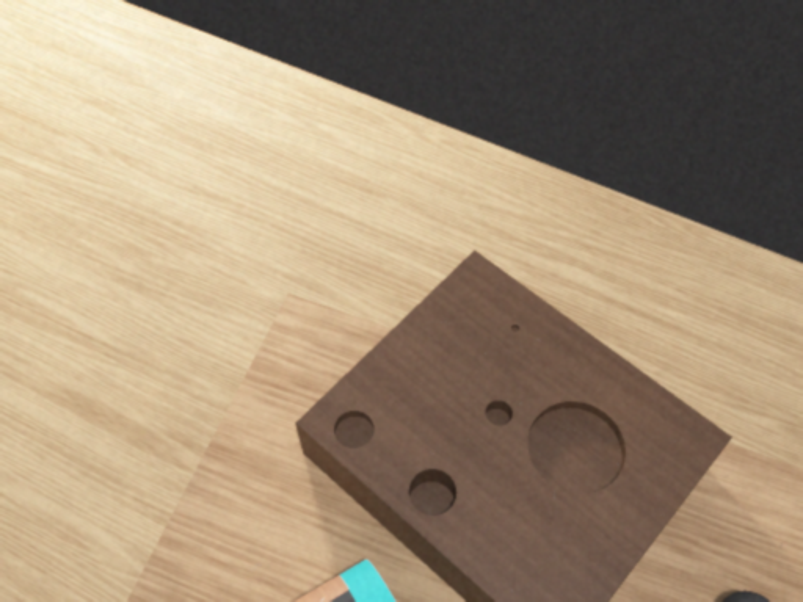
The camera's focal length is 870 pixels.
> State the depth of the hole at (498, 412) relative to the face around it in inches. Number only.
0.5
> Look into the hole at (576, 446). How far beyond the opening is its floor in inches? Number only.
0.3
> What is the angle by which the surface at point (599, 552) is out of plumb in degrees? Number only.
90
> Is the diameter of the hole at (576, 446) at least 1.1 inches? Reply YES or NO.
YES
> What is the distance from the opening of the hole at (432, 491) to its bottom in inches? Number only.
0.8
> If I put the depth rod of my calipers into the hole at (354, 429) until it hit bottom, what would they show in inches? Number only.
0.3
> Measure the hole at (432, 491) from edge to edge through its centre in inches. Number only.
0.9
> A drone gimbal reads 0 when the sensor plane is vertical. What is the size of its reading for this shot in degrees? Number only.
60
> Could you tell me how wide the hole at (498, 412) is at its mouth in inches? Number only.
0.6
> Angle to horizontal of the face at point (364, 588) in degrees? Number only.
29
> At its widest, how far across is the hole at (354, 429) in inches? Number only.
0.8
